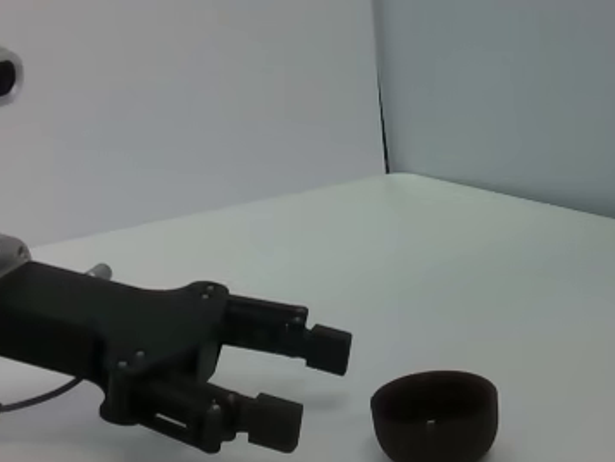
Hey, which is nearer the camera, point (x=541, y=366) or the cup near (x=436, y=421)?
the cup near (x=436, y=421)
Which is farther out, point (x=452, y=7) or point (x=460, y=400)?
point (x=452, y=7)
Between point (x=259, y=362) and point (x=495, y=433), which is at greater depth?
point (x=259, y=362)
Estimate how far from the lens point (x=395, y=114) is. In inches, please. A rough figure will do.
39 inches
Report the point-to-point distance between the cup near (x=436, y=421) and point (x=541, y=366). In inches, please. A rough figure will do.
5 inches
